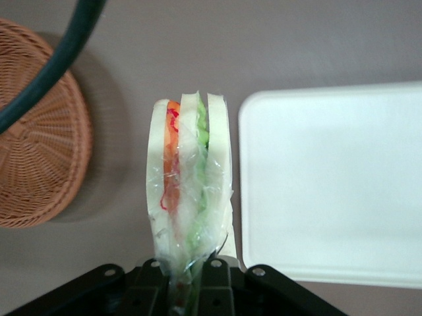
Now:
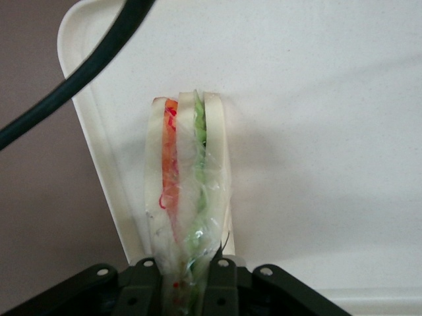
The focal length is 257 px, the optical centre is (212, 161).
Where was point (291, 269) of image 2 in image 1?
[340, 253]
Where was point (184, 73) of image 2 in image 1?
[305, 135]
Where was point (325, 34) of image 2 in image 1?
[382, 131]
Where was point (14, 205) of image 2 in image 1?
hidden
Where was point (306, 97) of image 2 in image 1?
[367, 159]
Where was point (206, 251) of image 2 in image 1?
moved
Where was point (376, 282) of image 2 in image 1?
[388, 266]
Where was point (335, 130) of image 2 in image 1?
[379, 178]
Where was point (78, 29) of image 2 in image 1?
[253, 103]
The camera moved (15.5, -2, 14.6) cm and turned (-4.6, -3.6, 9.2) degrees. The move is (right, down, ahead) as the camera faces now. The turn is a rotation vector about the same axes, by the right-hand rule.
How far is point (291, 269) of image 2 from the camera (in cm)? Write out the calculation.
In image 1: (340, 253)
Lens distortion: small
Corrected for the turn = (340, 253) rotated by (4.6, 3.6, -9.2) degrees = (369, 210)
Shift in x = 369 - 291 = 78 px
Pixels from centre = 369 - 212 = 157 px
Depth = (focal length * move right - pixels from centre * move ahead) / shift = (257 * 15.5 - 157 * 14.6) / 78 = (3983.5 - 2292.2) / 78 = 1691.3 / 78 = 21.7 cm
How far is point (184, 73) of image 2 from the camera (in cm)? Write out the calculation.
In image 1: (305, 135)
Lens distortion: small
Corrected for the turn = (305, 135) rotated by (4.6, 3.6, -9.2) degrees = (318, 97)
Shift in x = 318 - 184 = 134 px
Pixels from centre = 318 - 212 = 106 px
Depth = (focal length * move right - pixels from centre * move ahead) / shift = (257 * 15.5 - 106 * 14.6) / 134 = (3983.5 - 1547.6) / 134 = 2435.9 / 134 = 18.2 cm
